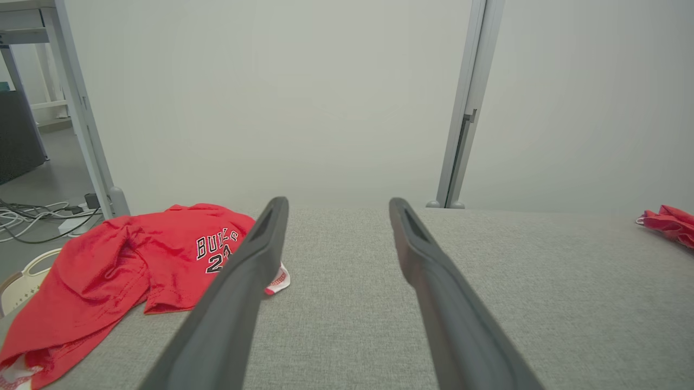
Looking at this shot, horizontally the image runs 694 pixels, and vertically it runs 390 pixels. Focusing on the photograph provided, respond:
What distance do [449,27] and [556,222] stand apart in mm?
466

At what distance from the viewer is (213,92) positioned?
2.189 feet

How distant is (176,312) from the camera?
245mm

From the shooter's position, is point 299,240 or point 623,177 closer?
point 299,240

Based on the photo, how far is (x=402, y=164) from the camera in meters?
0.72

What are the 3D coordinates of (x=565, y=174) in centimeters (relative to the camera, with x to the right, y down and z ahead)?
(61.0, -3.7, 71.7)

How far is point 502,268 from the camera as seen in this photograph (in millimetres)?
307

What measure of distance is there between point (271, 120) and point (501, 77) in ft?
1.91

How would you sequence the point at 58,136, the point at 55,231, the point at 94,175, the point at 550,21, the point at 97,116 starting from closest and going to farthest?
1. the point at 550,21
2. the point at 97,116
3. the point at 94,175
4. the point at 55,231
5. the point at 58,136

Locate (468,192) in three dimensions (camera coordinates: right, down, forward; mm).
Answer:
(349, 12, 754)

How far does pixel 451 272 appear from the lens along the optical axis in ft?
0.23

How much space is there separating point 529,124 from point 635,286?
49.7 cm

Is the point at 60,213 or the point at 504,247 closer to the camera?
the point at 504,247

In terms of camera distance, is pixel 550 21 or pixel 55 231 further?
pixel 55 231

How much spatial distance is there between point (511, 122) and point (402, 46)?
340 mm

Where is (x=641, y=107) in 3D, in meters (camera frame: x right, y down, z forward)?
(0.757, -0.208, 0.635)

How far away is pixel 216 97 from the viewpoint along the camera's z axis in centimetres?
67.2

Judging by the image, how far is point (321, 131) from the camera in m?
0.70

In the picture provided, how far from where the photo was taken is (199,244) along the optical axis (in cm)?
31.9

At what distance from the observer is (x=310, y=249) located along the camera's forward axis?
33.4 centimetres

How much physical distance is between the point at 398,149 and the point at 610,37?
1.810ft

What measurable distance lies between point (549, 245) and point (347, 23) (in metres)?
0.58

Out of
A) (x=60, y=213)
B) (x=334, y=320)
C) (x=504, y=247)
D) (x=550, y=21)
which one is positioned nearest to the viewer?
(x=334, y=320)
